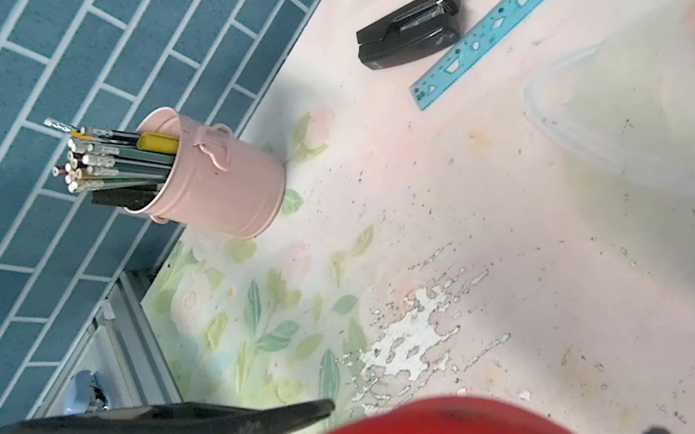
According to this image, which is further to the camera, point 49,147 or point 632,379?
point 49,147

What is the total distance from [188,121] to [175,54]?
147 millimetres

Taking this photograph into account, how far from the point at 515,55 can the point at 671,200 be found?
0.165 meters

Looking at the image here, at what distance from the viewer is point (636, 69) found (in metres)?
0.307

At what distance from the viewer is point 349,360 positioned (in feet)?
1.384

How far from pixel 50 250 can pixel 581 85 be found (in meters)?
0.591

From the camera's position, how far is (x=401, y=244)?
0.411 m

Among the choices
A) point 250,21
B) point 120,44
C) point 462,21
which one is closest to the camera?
point 462,21

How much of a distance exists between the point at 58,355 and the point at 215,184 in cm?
38.9

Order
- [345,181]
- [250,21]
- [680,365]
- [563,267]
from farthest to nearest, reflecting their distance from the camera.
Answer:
1. [250,21]
2. [345,181]
3. [563,267]
4. [680,365]

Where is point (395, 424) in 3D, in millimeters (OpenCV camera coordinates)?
(7, 27, 70)

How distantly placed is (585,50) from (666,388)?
0.734ft

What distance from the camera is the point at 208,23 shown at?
57.1 cm

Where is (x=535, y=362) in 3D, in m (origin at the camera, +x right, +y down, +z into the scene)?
(0.127, 0.091, 0.317)

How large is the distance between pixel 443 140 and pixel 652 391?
9.08 inches

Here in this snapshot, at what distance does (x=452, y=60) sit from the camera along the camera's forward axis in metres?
0.415

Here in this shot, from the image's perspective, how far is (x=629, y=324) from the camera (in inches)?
11.07

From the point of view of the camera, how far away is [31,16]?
1.626 feet

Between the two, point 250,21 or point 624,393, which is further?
point 250,21

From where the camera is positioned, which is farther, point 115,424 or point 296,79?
point 296,79

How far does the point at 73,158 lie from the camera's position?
1.301 feet

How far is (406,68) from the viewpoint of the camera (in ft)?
1.479

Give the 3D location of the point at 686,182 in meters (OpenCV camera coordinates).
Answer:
(0.215, -0.020, 0.273)
